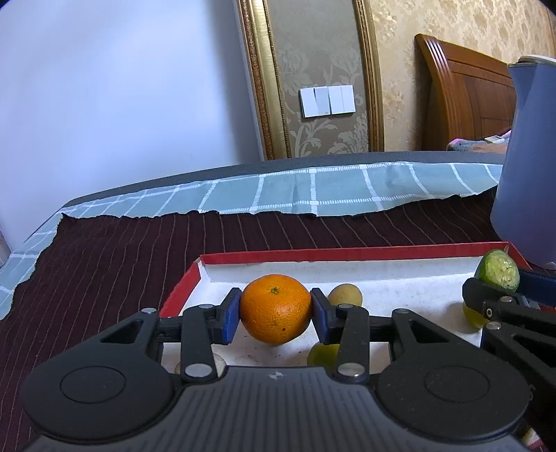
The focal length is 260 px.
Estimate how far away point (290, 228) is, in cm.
31.5
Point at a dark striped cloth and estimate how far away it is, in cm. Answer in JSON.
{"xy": [103, 269], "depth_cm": 30.0}
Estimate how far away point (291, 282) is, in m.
0.140
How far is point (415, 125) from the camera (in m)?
0.843
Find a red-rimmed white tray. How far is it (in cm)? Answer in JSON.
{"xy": [421, 280], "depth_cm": 21.0}
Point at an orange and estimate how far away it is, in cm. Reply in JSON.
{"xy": [275, 305], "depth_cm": 12.8}
